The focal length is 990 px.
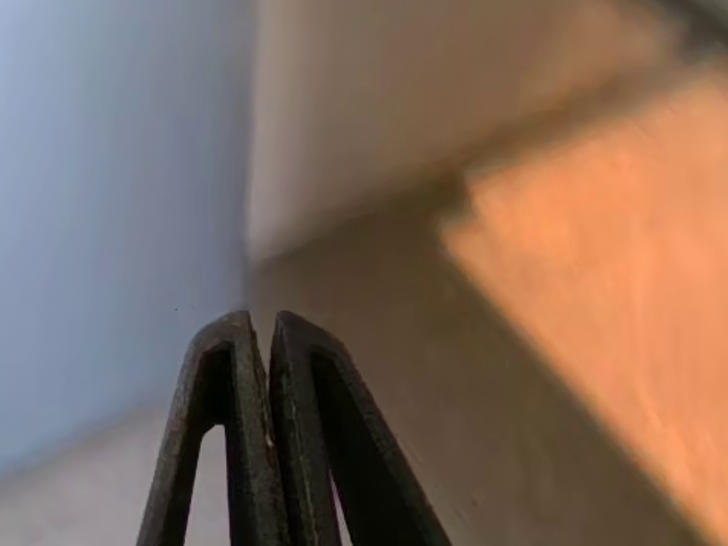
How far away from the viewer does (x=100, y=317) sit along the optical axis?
3.225 feet

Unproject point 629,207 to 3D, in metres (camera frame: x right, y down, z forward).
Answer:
(0.351, -0.086, 1.445)

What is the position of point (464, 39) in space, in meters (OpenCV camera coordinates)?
(0.103, -0.259, 1.169)

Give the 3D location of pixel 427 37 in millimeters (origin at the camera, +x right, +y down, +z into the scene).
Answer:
(61, -251, 1120)

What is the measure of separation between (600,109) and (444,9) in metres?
0.487

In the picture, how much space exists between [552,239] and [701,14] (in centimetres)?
95.3

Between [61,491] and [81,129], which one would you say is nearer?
[81,129]

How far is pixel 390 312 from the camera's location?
1300mm

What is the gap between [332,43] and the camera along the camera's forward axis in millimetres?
1020

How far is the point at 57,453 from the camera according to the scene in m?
1.120

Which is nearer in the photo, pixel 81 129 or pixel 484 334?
pixel 81 129

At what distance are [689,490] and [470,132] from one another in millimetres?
514

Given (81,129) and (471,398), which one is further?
(471,398)

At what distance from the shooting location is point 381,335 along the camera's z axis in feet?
4.199

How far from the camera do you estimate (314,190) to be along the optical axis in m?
1.207

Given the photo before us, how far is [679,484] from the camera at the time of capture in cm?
121.5

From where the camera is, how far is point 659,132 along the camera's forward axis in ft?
5.018

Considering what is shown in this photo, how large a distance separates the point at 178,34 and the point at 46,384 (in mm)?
421

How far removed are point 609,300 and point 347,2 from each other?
0.576m

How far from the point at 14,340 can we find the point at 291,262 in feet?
1.564

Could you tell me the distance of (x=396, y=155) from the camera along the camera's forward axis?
126.4 centimetres
